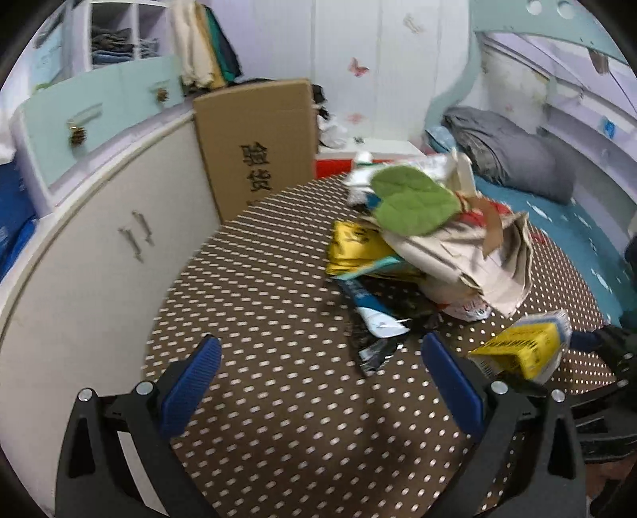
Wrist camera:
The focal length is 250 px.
Which has more distance from the camera: the spot at pixel (321, 71) or the spot at pixel (202, 437)? Answer in a sentence.
=> I think the spot at pixel (321, 71).
Which has more distance from the camera: the spot at pixel (316, 217) or the spot at pixel (332, 346)? Answer in a sentence.
=> I think the spot at pixel (316, 217).
Find the distance between the spot at pixel (316, 217) and the spot at pixel (202, 437). Use mm. Roughly is fine. Tell me briefly.
=> Approximately 262mm.
What is the distance between the camera and the spot at pixel (368, 326), in mm? Roughly is fine. Tell me briefly.
=> Approximately 169mm.
The spot at pixel (332, 346) from the spot at pixel (368, 326), distance, in mm? Roughly is fine. Tell me briefly.
=> Best guess: 35mm.
What is the depth value of the spot at pixel (438, 437), in mm? Roughly is fine. Tell me briefly.
=> Estimated at 126mm.
